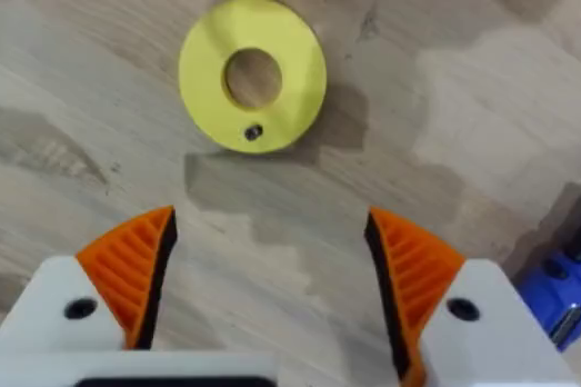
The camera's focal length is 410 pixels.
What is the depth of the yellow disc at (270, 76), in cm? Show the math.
Physical size ≈ 8.9 cm
Endpoints: (179, 76), (326, 76)
Size in pixels = 326 - 179 = 147 px
Depth = focal length × physical size / size in pixels = 410 × 8.9 / 147 = 24.8 cm
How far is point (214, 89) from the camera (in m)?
0.250
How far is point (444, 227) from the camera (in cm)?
28.9
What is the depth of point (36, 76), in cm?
27.2
